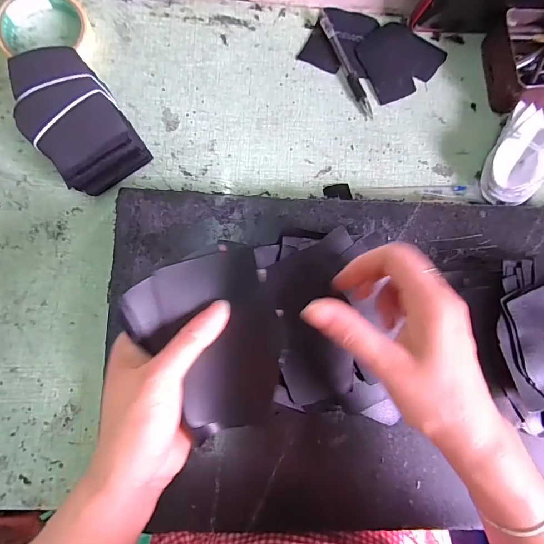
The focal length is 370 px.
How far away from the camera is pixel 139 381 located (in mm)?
213

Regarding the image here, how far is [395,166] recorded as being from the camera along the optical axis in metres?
0.401

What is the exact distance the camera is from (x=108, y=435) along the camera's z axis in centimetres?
20.5

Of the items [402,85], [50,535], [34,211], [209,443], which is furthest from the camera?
[402,85]

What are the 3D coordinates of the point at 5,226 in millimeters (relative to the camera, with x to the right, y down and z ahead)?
(-258, -45, 360)

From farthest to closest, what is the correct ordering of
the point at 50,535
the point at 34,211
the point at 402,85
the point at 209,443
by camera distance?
the point at 402,85
the point at 34,211
the point at 209,443
the point at 50,535

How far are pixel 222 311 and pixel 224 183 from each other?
18.4 centimetres

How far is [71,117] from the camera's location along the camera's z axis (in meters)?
0.329

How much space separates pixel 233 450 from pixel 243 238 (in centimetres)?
18.9

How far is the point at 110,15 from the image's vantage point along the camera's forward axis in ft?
1.324

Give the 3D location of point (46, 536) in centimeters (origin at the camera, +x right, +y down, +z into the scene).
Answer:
(-12.6, 14.8, 20.8)

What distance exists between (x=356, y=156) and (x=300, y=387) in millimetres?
250

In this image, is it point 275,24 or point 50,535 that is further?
point 275,24

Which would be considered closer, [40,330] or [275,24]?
[40,330]

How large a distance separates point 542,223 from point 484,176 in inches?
2.87

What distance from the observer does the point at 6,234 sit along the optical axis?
14.15 inches

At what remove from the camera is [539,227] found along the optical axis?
0.376 m

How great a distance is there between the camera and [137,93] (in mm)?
391

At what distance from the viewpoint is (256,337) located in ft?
0.900

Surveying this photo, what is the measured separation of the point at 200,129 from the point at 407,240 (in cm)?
24.0

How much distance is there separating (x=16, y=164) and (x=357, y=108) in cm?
35.7

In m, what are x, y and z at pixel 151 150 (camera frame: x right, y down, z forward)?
(-0.125, -0.125, 0.382)

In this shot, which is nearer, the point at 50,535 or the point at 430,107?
the point at 50,535
